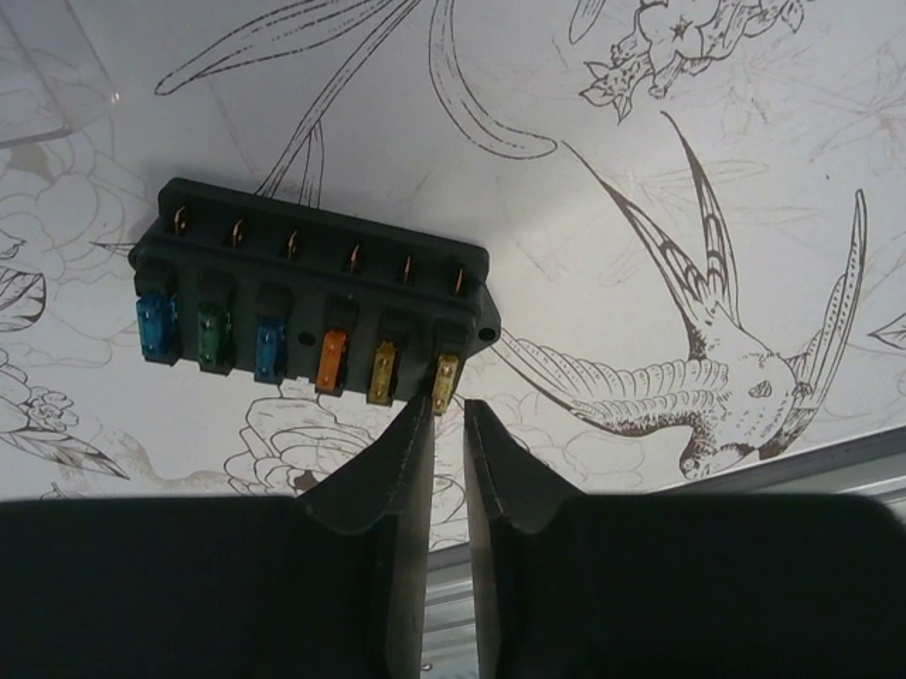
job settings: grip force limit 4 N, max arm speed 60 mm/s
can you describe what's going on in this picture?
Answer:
a black fuse holder with a row of blue, green, orange and yellow fuses sits on a white surface printed with flowers and a bird. two dark gripper fingers reach in from the bottom, near the end of the row. part of something clear and plastic shows in the top left corner.
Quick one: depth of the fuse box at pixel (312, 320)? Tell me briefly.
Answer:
About 6.0 inches from the camera.
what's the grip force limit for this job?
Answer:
the grip force limit is 4 N.
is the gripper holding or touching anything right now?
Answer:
the fingertips are right by the yellow piece at the end of the row, but it's hard to tell if they're touching it.
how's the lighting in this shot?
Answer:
fairly dim, with soft shadows
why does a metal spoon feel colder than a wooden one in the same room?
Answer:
metal conducts heat away from your hand faster than wood does, so it feels colder even at the same temperature.
